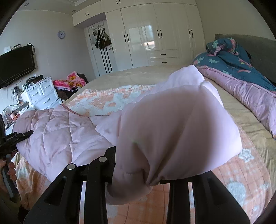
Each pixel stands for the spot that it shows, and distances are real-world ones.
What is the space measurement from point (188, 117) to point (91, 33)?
3781 millimetres

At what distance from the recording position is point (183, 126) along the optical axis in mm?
59

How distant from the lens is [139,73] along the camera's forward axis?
1.20 metres

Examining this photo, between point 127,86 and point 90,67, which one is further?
point 90,67

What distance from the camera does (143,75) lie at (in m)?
1.08

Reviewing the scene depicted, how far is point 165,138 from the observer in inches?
2.42

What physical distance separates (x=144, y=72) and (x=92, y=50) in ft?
8.78

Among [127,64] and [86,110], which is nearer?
[86,110]

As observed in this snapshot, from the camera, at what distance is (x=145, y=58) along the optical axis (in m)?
2.37

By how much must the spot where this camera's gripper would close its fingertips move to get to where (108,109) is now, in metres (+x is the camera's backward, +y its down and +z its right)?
(-0.428, -0.056, -0.156)

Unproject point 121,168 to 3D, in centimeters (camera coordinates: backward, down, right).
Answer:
(-7.0, 4.1, -1.1)

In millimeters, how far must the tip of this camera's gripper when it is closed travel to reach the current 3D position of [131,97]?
517

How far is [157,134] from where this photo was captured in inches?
2.51

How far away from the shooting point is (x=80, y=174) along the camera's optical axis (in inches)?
2.53

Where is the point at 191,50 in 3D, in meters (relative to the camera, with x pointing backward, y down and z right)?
(-2.052, -1.583, 1.358)

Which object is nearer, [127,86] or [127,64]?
[127,86]

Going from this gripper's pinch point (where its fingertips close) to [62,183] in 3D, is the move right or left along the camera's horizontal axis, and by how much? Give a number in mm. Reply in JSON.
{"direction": "left", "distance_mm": 55}

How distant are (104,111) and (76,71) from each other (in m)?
2.53

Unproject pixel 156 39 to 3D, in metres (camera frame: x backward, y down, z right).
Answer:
(-2.052, -1.781, 0.463)

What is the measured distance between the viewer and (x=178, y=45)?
6.755 feet

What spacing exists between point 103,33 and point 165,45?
6.182 feet

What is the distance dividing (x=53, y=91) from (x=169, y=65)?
74.90 inches

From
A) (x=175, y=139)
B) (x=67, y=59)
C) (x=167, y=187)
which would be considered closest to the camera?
(x=175, y=139)

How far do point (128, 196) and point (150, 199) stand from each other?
0.433ft

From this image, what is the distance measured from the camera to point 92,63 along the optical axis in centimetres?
304.3

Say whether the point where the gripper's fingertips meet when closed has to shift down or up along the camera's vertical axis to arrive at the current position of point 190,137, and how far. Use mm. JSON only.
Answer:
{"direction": "up", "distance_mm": 22}

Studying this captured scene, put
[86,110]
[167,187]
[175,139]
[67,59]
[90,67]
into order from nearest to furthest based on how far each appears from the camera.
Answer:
[175,139], [167,187], [86,110], [67,59], [90,67]
